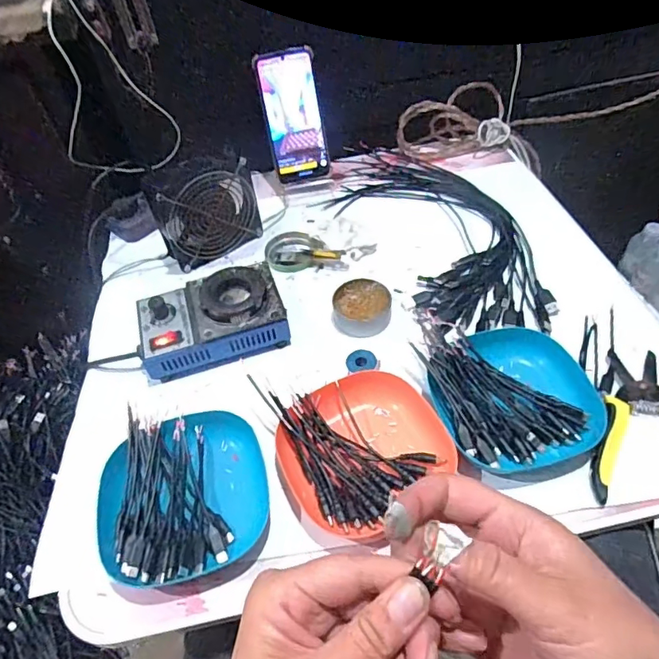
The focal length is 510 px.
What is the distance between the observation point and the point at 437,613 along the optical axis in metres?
0.212

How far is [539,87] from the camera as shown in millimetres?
799

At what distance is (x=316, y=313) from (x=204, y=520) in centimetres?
24.8

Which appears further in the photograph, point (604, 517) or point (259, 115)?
point (259, 115)

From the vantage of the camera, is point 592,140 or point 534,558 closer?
point 534,558

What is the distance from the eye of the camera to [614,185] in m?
1.032

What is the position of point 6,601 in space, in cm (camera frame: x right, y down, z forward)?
(-39.7, 33.4, 62.9)

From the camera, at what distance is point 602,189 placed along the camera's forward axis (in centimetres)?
104.3

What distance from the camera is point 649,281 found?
3.319ft

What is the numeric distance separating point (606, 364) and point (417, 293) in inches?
7.99

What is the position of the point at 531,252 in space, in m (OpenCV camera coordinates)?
(0.236, -0.090, 0.597)

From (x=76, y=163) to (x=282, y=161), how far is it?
0.258 meters

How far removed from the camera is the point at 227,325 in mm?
524

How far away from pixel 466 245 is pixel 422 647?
484mm

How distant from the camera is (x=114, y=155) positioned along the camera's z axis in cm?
65.6

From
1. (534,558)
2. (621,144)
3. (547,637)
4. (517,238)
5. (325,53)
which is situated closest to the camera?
(547,637)

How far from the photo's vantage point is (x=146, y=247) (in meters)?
0.676

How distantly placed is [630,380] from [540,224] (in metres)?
0.237

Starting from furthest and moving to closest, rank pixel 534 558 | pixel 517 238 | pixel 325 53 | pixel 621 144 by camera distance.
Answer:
pixel 621 144 → pixel 325 53 → pixel 517 238 → pixel 534 558

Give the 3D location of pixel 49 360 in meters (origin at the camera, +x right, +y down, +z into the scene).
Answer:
(-0.451, 0.049, 0.824)

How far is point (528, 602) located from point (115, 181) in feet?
2.174

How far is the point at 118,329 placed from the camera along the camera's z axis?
1.950ft

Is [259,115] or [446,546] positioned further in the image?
[259,115]
